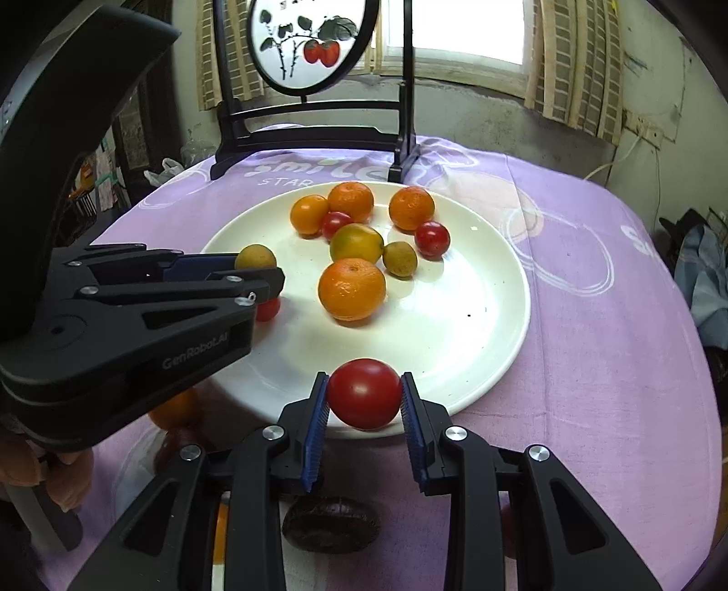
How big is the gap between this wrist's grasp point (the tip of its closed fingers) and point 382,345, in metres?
0.053

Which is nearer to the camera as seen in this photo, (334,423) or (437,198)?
(334,423)

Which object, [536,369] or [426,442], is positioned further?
[536,369]

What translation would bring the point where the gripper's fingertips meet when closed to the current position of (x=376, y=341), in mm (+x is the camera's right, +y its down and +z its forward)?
(6, -16, 53)

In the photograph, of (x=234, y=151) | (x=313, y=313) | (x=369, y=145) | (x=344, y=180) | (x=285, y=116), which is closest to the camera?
(x=313, y=313)

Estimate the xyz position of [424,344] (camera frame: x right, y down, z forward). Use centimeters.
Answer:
(3.8, 2.3, 18.0)

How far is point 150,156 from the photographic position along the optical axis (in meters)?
0.990

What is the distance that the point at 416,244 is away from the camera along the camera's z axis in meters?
0.233

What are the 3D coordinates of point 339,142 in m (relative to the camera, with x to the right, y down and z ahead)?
(-0.042, -0.269, 0.394)

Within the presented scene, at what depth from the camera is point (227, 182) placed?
384 mm

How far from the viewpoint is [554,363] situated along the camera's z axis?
16.5 cm

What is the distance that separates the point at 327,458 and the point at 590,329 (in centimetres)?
22.2

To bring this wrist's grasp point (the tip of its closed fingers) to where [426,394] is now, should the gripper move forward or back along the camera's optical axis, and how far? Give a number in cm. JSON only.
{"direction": "forward", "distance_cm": 2.0}

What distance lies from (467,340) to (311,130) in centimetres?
42.1

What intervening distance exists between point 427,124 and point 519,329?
3.200 feet

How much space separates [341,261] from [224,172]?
0.433 m

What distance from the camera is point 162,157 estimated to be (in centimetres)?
103.9

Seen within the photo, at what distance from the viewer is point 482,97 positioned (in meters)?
0.683

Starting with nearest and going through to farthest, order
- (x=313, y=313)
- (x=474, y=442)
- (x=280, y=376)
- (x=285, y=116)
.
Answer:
(x=474, y=442) → (x=280, y=376) → (x=313, y=313) → (x=285, y=116)

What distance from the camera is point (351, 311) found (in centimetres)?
17.4

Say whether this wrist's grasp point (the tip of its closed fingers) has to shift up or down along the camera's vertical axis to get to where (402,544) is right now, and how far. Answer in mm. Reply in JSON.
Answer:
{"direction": "down", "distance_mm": 82}

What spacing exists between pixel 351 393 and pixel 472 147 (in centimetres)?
104.2

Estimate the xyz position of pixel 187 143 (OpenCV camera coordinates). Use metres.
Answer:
(-0.948, -0.885, 1.075)

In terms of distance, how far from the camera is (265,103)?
3.028ft

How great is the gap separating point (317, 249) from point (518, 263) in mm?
171

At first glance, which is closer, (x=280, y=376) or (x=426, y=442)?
(x=426, y=442)

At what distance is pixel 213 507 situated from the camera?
0.054 metres
